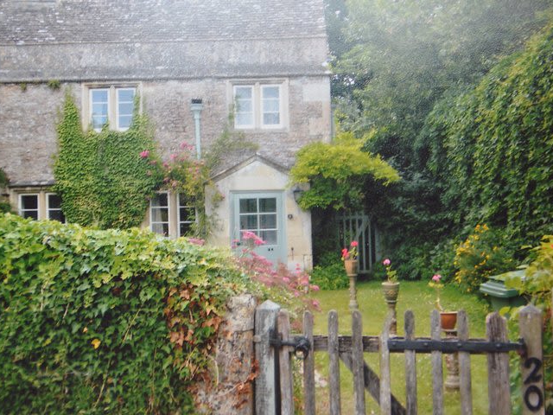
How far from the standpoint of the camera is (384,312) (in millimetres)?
8379

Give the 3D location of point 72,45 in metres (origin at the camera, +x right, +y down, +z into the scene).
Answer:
(-6.21, -4.92, 13.78)

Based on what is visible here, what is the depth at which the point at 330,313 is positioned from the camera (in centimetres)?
307

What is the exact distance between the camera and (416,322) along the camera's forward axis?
24.3 feet

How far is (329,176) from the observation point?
12.1 m

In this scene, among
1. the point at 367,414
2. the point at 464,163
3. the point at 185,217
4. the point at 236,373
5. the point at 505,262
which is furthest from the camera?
the point at 185,217

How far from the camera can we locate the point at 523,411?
114 inches

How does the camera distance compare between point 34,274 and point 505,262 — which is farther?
point 505,262

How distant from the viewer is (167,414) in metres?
3.27

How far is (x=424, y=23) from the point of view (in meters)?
14.4

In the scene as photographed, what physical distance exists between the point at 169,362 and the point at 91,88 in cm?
1255

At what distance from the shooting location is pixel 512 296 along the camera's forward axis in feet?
16.1

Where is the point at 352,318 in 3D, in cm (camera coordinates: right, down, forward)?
(51, 74, 304)

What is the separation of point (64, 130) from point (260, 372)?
490 inches

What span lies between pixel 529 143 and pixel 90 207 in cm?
1110

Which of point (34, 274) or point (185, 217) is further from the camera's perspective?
point (185, 217)

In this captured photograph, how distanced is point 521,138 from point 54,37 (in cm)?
1330

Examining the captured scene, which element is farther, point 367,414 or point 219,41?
point 219,41

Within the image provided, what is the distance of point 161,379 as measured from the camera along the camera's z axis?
3.23 metres

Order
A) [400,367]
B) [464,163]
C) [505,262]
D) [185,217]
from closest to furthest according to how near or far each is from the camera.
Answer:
[400,367], [505,262], [464,163], [185,217]

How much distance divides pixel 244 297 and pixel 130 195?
1056 centimetres

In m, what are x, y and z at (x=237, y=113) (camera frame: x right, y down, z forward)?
(-1.19, -2.84, 13.76)

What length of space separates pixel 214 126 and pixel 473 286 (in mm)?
8584
